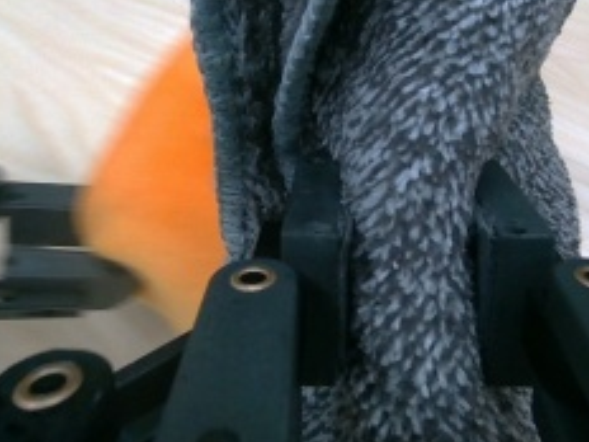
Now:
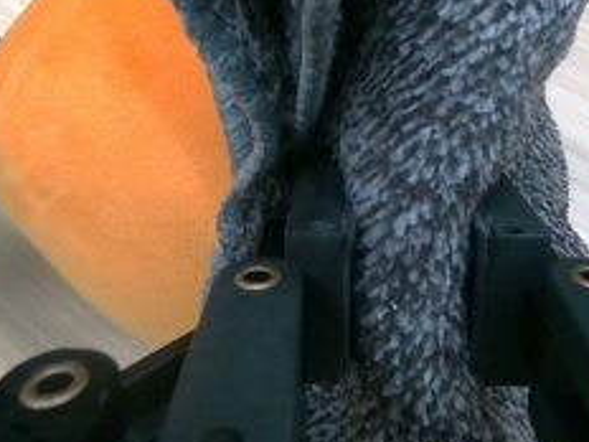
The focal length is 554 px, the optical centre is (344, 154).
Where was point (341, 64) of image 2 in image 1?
moved
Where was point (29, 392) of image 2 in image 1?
on the gripper
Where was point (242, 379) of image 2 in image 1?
on the gripper
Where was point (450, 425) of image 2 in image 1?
moved
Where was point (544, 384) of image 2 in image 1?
on the gripper
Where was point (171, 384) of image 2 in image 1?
on the gripper
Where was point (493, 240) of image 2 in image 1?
on the gripper
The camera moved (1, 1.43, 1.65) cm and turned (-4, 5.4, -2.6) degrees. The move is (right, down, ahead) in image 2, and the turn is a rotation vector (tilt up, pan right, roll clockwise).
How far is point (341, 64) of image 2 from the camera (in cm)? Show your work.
Match in image 1: it moved, so can't triangulate
Depth by eye ~ 8.5 cm
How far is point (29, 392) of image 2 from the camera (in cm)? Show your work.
Match in image 1: it moves with the camera, so can't triangulate
Depth by eye ~ 5.6 cm
